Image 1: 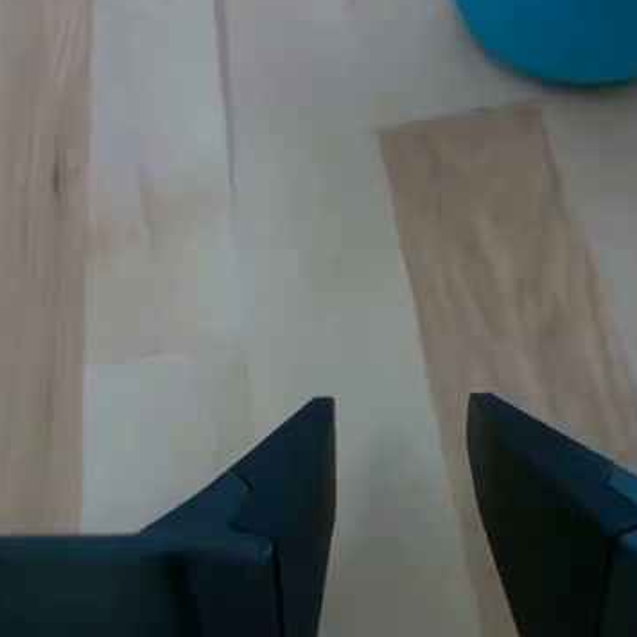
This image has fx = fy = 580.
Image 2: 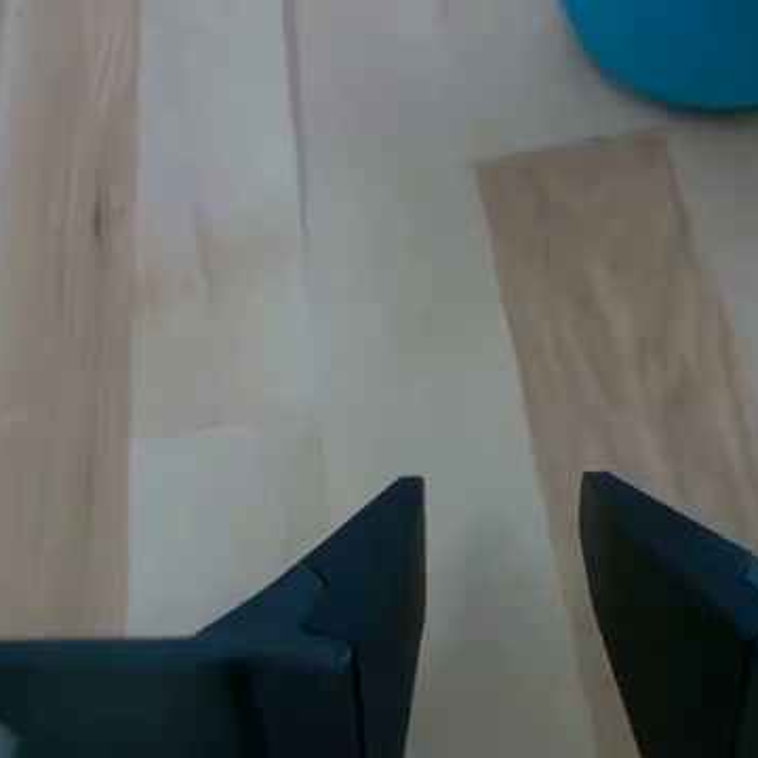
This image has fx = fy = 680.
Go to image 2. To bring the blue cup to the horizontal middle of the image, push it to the left.
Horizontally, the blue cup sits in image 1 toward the right.
